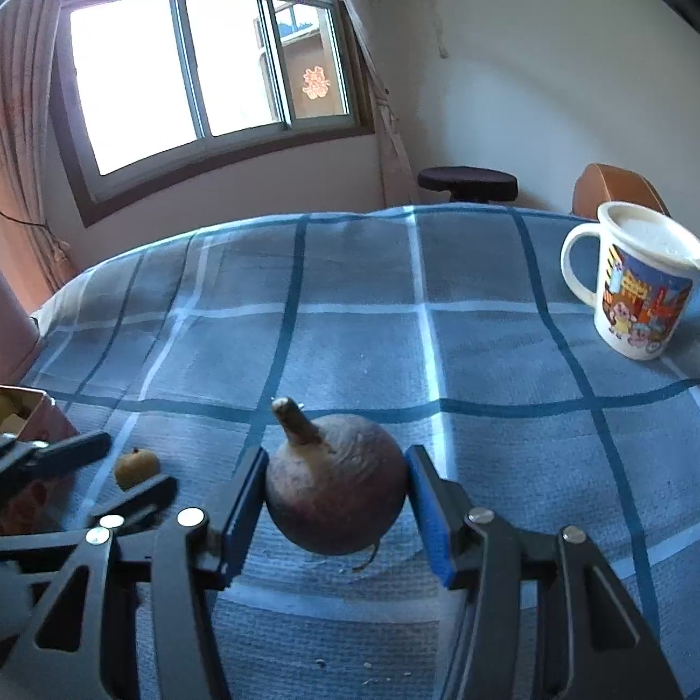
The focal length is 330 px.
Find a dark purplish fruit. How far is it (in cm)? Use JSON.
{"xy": [338, 475], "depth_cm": 8.9}
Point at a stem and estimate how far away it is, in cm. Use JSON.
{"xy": [300, 431], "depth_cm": 9.6}
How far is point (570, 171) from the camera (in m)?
1.397
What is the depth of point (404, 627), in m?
0.094
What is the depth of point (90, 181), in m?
0.772
